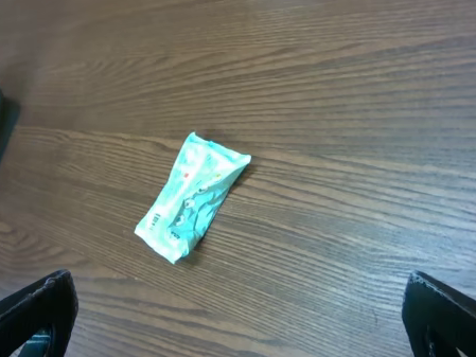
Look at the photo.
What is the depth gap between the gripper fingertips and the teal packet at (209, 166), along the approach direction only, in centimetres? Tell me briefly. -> About 23.0 centimetres, forward only.
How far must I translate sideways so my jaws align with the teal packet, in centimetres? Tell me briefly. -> Maybe 2.9 centimetres left.
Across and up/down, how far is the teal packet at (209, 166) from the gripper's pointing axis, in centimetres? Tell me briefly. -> You'd move 2.9 centimetres left and 6.9 centimetres down.
